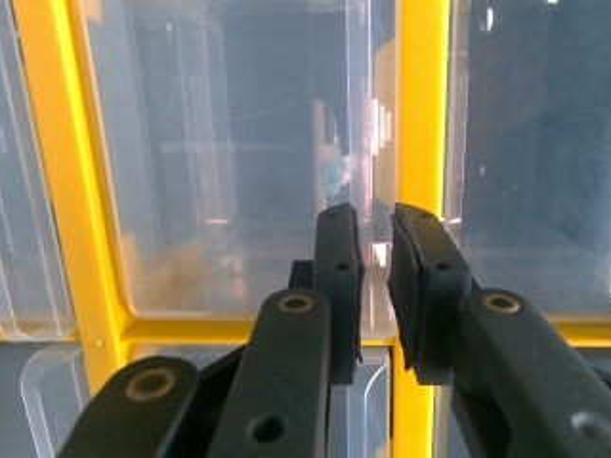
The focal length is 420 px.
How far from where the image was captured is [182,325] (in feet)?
0.411

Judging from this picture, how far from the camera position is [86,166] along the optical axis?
118 millimetres

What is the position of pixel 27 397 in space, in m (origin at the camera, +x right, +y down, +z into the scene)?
(-0.081, 0.050, 0.129)

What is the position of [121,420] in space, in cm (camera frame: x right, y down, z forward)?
(-2.3, 2.4, 5.5)

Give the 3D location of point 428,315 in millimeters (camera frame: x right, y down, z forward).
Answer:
(24, 17, 77)

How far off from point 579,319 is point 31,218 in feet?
0.504

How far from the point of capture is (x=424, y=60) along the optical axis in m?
0.099

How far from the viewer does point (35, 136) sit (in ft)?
0.377

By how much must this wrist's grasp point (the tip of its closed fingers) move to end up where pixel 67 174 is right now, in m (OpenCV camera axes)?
(-0.082, -0.021, 0.006)

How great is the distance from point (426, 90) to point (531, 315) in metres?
0.060

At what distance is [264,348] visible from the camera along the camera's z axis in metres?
0.064

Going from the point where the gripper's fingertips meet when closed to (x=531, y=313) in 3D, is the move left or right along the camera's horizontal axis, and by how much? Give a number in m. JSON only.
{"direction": "right", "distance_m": 0.020}

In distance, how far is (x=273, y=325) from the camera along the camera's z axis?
69mm

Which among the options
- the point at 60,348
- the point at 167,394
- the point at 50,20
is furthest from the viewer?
the point at 60,348

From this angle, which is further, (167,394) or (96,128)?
(96,128)

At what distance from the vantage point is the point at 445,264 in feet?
0.250

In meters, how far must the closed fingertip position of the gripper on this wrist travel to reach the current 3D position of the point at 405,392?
0.045

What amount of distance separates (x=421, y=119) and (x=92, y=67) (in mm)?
88

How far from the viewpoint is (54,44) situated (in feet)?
0.357

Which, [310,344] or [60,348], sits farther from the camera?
[60,348]

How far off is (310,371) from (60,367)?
0.340 feet

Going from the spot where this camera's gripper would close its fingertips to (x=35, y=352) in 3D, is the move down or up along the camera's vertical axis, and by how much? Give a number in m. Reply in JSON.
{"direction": "down", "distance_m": 0.031}

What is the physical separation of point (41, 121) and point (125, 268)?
0.046 m

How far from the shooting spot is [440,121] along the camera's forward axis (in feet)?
0.335

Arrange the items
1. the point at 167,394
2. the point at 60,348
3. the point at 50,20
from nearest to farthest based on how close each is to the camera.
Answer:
the point at 167,394, the point at 50,20, the point at 60,348

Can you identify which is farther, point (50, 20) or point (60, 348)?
point (60, 348)
